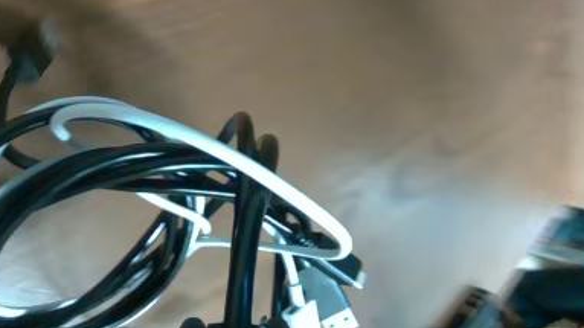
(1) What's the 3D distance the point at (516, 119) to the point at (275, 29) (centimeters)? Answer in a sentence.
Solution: A straight line from the point at (516, 119) to the point at (275, 29) would be 41.8 centimetres long.
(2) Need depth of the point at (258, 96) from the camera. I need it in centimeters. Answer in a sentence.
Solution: The range from the camera to the point at (258, 96) is 30.5 centimetres.
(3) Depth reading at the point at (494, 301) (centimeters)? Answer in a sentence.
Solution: Judging by eye, the point at (494, 301) is 58.4 centimetres from the camera.
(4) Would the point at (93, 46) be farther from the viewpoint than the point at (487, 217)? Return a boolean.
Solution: False
